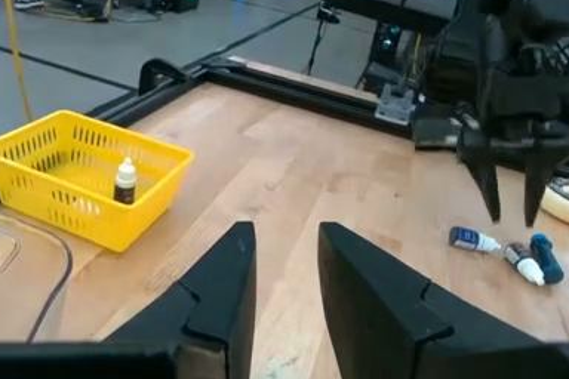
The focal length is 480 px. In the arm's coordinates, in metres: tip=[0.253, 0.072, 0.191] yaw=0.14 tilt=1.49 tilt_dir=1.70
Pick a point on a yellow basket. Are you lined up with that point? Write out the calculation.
Yellow basket: pixel (54, 159)
Spot straight below the gripper: below the image
Offset right in the image ≈ -0.172 m
Offset up in the image ≈ 0.338 m
Image right, in the arm's axes = (cos(yaw), sin(yaw)) = (cos(0.14), sin(0.14)) = (0.990, 0.140)
Image up, in the arm's axes = (-sin(yaw), cos(yaw)) = (-0.140, 0.990)
Move = offset right × image right + offset up × image up = -0.172 × (0.990, 0.140) + 0.338 × (-0.140, 0.990) = (-0.218, 0.311) m
Target = tip + move = (0.253, 0.072) + (-0.218, 0.311) = (0.035, 0.383) m
Distance to move = √((-0.218)² + 0.311²) = 0.380 m
Lined up (within 0.02 m)? 0.380 ≥ 0.02, so no
